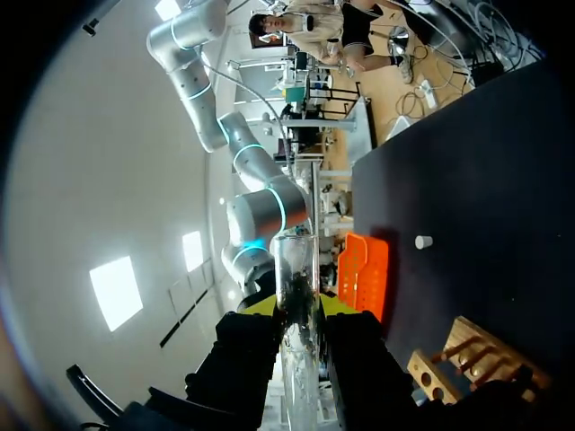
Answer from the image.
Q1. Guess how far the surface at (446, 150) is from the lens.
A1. Roughly 20.3 cm from the viewpoint.

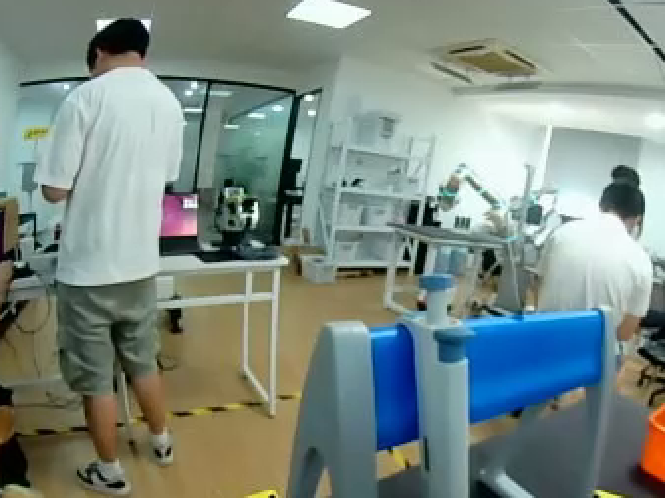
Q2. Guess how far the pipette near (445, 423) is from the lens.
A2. Roughly 20.2 cm from the viewpoint.

